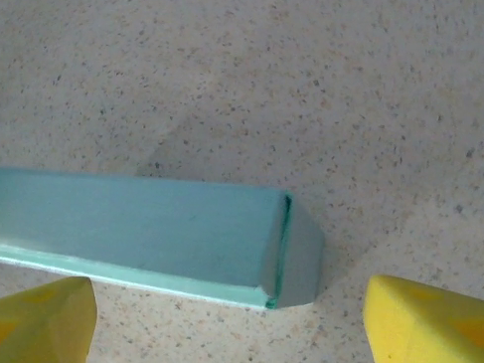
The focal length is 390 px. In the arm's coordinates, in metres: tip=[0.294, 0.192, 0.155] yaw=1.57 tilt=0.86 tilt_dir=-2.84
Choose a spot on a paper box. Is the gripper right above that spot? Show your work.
Paper box: pixel (133, 228)
Spot straight below the gripper: (265, 295)
Offset right in the image ≈ -0.048 m
Offset up in the image ≈ 0.023 m
Image right, in the arm's axes = (cos(yaw), sin(yaw)) = (cos(1.57), sin(1.57)) = (0.001, 1.000)
Image up, in the arm's axes = (-sin(yaw), cos(yaw)) = (-1.000, 0.001)
Move = offset right * image right + offset up * image up = -0.048 * (0.001, 1.000) + 0.023 * (-1.000, 0.001) = (-0.023, -0.048) m
New position = tip + move = (0.294, 0.192) + (-0.023, -0.048) = (0.271, 0.144) m
Length of the move = sqrt((-0.023)^2 + (-0.048)^2) = 0.053 m
Lined up (within 0.02 m)? 0.053 >= 0.02, so no
